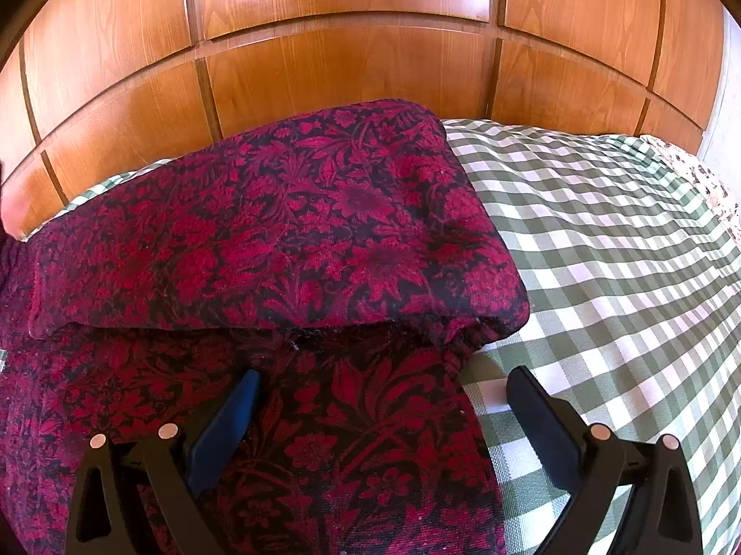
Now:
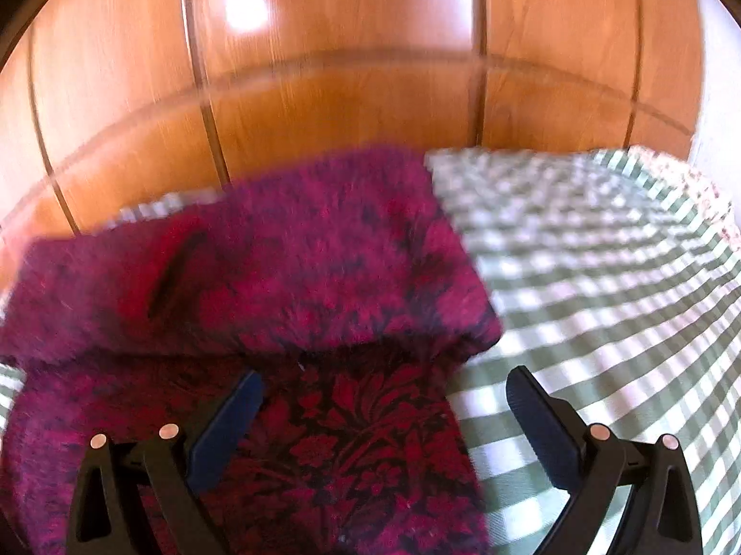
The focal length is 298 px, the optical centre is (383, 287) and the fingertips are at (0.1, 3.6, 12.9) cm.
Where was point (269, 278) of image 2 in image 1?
[262, 243]
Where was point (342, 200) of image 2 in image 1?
[348, 156]
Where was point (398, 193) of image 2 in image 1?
[412, 153]
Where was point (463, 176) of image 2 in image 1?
[472, 143]
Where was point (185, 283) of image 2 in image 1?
[167, 249]
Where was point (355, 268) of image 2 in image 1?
[364, 235]
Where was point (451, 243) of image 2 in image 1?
[474, 211]
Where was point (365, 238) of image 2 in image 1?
[375, 202]
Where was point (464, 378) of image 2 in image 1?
[481, 367]
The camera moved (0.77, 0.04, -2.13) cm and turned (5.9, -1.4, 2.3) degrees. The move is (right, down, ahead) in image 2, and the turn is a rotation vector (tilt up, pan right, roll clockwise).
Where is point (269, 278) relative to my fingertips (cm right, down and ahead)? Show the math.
Match in image 1: (262, 243)
Lens distortion: small
With the camera's turn undone = (262, 243) rotated by (-5.9, 1.4, -2.3) degrees = (270, 279)
Parallax in x = 270 - 269 = 1 px, too small to triangulate
Depth by eye ~ 14.7 cm
Right of the camera ~ -5.9 cm
Down from the camera ~ -0.5 cm
From the fingertips = (right, down, depth) - fingertips = (-5.9, -0.5, 14.7) - (0.1, 3.6, 12.9) = (-6.0, -4.1, 1.8) cm
Would closing now pinch that exact spot? no
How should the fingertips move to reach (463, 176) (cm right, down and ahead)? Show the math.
Match in image 1: (472, 143)
Lens distortion: too large to triangulate
Depth by eye ~ 30.8 cm
Right of the camera ~ 8.9 cm
Down from the camera ~ -12.5 cm
From the fingertips = (right, down, depth) - fingertips = (8.9, -12.5, 30.8) - (0.1, 3.6, 12.9) = (8.8, -16.1, 17.9) cm
Would closing now pinch that exact spot? no
